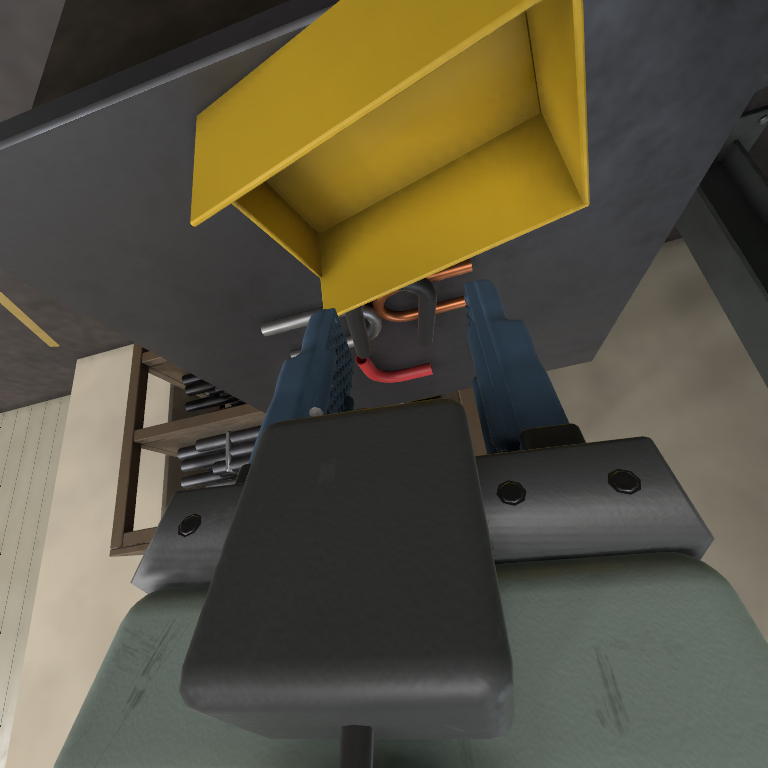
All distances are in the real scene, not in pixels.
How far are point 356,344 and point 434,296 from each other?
12.8cm

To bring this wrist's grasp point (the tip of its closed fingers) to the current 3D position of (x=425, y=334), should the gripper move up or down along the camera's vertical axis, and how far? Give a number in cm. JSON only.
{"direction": "up", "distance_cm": 4.3}

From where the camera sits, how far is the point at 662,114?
32.3 cm

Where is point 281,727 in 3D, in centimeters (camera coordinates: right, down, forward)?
(-1.1, 3.6, 4.1)

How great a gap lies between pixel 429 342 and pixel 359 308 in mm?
143

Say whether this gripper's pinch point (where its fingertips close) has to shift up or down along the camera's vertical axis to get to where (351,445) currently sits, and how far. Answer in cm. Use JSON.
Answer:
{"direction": "down", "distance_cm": 3.2}

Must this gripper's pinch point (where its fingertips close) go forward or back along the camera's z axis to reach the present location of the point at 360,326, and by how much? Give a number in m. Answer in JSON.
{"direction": "forward", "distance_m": 0.327}

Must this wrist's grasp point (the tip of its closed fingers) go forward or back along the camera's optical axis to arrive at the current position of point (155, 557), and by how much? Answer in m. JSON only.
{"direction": "back", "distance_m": 0.083}

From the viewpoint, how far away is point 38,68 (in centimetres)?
83.9

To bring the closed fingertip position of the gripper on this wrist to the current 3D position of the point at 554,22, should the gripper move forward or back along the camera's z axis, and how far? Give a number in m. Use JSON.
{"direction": "forward", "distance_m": 0.038}

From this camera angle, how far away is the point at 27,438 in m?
2.134

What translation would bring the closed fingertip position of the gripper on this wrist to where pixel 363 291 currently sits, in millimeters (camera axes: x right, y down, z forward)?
(-26, -56, 180)

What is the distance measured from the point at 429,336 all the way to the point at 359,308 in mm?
128

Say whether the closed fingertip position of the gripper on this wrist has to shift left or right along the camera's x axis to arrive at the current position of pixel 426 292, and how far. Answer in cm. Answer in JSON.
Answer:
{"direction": "right", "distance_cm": 4.0}

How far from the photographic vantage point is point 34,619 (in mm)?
1448

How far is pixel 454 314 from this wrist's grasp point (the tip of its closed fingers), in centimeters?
42.5

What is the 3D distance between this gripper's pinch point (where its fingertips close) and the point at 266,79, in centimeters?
20.0

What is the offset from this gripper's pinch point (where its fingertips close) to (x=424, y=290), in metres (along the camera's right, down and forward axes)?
(0.037, -0.081, 0.282)

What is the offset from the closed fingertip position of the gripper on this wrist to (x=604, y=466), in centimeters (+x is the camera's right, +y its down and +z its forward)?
(2.9, 3.7, -9.0)

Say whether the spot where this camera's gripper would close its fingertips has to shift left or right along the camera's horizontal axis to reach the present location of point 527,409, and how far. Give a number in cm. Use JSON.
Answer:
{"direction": "right", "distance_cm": 2.5}
